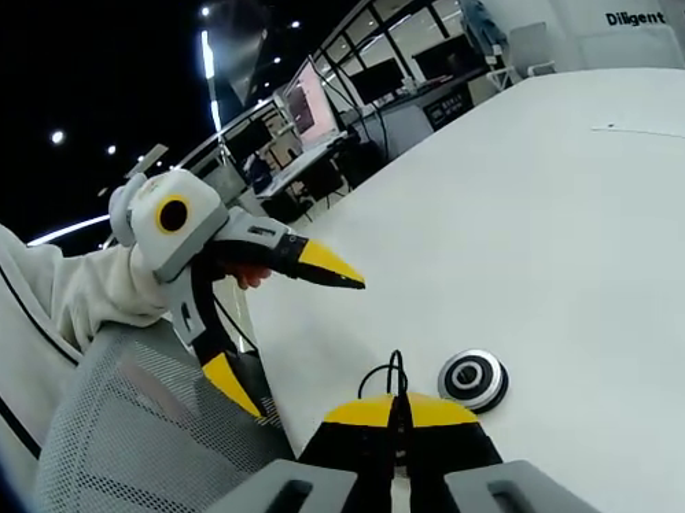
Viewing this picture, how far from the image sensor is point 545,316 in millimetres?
165

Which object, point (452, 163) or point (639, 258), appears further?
point (452, 163)

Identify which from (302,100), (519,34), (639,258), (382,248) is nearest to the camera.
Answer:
(639,258)

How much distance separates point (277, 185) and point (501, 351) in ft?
2.167

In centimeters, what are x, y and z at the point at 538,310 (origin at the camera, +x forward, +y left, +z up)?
(17.2, -13.9, -4.0)

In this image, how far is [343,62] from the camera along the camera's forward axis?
159.60 inches

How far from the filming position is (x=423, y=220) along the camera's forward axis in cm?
37.3

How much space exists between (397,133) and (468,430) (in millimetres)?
2534

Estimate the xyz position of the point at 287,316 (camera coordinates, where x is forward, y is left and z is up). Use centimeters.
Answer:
(38.6, 7.6, -8.0)

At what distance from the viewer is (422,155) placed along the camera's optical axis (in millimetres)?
607

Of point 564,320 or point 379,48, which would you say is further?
point 379,48

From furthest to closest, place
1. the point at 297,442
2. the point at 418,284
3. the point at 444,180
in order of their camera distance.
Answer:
the point at 444,180, the point at 418,284, the point at 297,442

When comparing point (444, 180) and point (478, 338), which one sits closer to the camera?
point (478, 338)

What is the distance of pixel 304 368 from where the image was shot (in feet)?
0.924

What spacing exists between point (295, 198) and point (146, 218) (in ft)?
11.956

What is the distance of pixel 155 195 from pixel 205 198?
4.0cm

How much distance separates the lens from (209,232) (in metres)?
0.212

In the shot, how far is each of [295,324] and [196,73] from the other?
4.347 m

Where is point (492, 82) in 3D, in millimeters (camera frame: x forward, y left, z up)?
(1877, -1178, 1470)

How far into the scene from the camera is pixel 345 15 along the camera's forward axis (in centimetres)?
331.2

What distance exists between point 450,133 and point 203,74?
161.97 inches

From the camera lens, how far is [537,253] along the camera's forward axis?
212 mm

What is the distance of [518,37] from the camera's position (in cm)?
145.1
